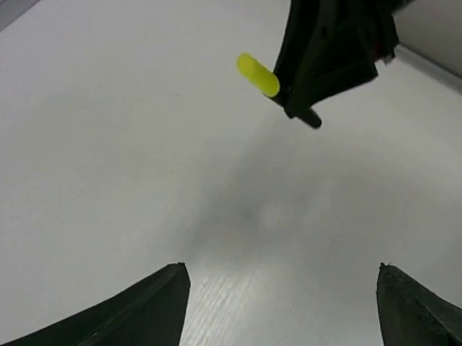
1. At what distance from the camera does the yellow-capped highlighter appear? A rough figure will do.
335mm
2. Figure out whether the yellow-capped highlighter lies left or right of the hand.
left
